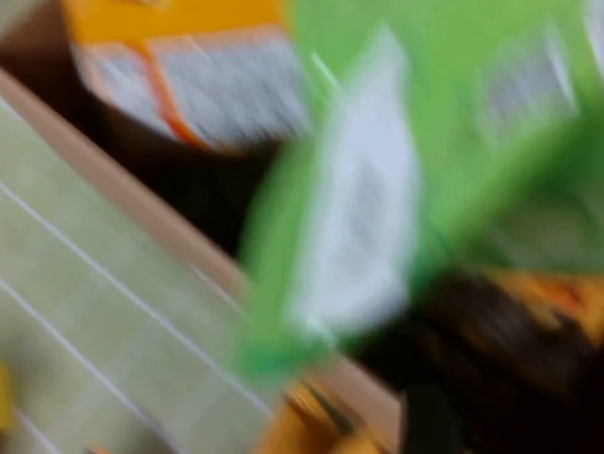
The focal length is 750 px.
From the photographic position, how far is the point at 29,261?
421 mm

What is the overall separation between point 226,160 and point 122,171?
0.047m

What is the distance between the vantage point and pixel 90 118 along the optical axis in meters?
0.353

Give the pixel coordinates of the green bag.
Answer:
[442,110]

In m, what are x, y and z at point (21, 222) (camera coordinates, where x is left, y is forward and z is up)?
(0.162, 0.436, 0.003)

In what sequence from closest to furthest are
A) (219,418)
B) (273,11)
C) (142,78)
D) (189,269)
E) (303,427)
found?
(273,11) → (142,78) → (303,427) → (219,418) → (189,269)

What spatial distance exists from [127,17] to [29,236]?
22.7cm

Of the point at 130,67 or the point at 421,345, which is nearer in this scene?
the point at 130,67

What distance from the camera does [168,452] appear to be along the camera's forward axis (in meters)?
0.350

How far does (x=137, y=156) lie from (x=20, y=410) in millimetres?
166

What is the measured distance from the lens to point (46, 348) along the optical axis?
0.393m

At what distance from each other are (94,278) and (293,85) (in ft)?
0.738

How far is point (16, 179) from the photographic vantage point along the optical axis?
1.482ft

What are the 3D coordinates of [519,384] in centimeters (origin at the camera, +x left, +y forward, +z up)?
(-9.0, 31.0, -6.5)

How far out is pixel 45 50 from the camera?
1.051ft

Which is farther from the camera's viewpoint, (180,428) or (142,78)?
(180,428)

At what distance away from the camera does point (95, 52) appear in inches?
10.20

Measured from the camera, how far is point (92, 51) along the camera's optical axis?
0.852 feet
